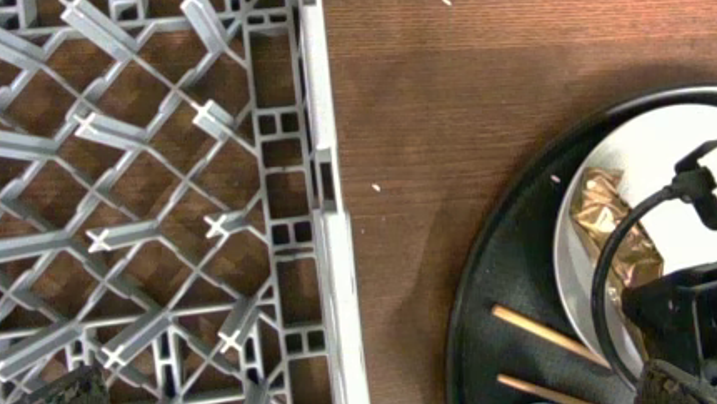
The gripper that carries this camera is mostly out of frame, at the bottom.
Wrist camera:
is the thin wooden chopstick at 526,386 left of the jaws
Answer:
no
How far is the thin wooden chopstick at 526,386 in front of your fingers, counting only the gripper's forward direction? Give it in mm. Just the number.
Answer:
196
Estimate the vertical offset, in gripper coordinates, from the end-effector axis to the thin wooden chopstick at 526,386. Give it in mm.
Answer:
down: 194
